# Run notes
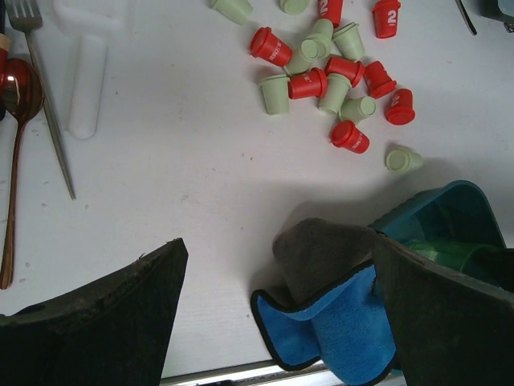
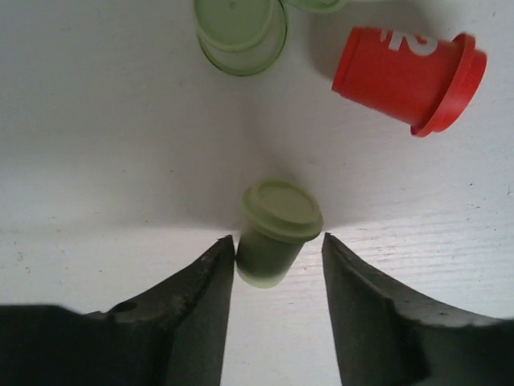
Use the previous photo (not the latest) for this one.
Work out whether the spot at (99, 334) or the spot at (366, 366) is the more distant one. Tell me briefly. the spot at (366, 366)
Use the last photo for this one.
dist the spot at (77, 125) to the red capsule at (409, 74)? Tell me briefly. I'd say 0.143 m.
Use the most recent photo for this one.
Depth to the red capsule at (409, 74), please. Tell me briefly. 0.102 m, roughly.
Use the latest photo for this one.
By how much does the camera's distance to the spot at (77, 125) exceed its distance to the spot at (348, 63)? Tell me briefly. 0.039 m.
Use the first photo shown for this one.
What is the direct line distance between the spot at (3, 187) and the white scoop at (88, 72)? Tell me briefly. About 0.136 m.
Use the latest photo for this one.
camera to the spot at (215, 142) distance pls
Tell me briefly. Approximately 0.144 m.
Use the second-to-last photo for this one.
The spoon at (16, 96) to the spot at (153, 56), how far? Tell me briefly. Around 0.136 m.
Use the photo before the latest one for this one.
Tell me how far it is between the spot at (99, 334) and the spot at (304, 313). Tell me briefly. Roughly 0.249 m in a straight line.
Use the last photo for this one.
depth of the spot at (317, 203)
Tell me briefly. Around 0.150 m.
